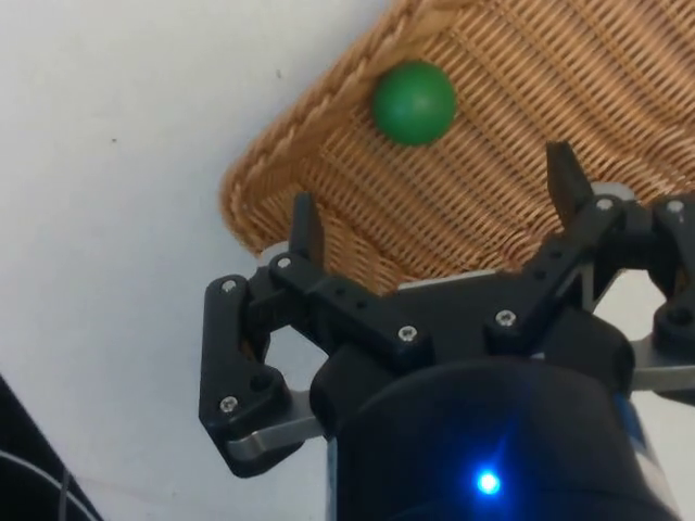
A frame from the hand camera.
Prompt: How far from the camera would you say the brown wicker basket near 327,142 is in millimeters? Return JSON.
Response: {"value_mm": 389}

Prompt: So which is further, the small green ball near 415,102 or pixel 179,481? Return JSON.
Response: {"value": "pixel 179,481"}

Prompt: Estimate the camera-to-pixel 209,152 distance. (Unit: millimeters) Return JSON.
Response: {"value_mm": 413}

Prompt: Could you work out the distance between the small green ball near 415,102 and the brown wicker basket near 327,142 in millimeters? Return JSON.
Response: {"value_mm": 76}

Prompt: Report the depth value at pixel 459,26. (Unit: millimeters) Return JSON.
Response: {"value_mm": 347}

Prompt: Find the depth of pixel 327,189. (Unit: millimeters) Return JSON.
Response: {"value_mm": 408}

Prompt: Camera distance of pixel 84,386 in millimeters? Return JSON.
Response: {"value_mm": 553}

